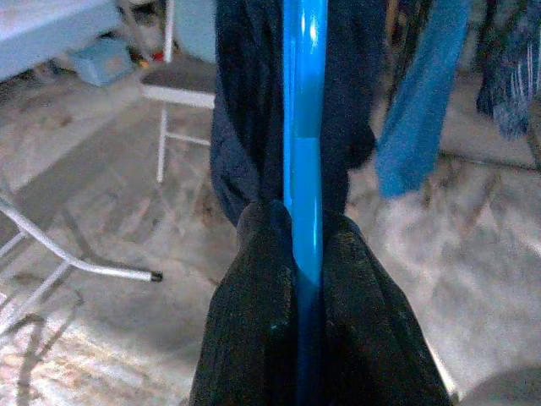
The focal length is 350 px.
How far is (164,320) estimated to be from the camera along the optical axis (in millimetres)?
922

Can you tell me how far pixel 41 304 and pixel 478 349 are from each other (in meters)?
1.191

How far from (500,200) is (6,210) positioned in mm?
1473

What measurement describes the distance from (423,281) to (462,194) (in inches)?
16.58

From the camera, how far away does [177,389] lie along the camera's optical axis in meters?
0.806

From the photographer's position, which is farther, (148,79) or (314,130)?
(148,79)

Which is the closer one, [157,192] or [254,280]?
[254,280]

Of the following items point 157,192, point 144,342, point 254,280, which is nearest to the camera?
point 254,280

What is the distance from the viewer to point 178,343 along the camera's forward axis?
0.877m

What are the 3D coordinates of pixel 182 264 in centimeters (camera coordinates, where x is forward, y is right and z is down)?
(104.3, -27.5, 18.5)

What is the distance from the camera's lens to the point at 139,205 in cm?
123.5

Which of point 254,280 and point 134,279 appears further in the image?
point 134,279

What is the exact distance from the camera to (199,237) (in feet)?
3.652

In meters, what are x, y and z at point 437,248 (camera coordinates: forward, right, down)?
(1.063, 0.516, 0.139)

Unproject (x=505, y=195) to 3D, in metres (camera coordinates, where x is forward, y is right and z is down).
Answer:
(1.196, 0.824, -0.029)

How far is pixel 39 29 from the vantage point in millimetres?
460

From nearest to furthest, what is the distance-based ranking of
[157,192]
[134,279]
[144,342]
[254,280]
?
1. [254,280]
2. [144,342]
3. [134,279]
4. [157,192]

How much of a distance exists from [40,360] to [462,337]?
1082 mm

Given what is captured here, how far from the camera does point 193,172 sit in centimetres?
134.4

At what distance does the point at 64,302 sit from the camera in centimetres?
98.4

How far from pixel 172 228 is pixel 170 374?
467 millimetres

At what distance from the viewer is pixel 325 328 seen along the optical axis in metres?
0.065

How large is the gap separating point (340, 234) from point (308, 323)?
20mm
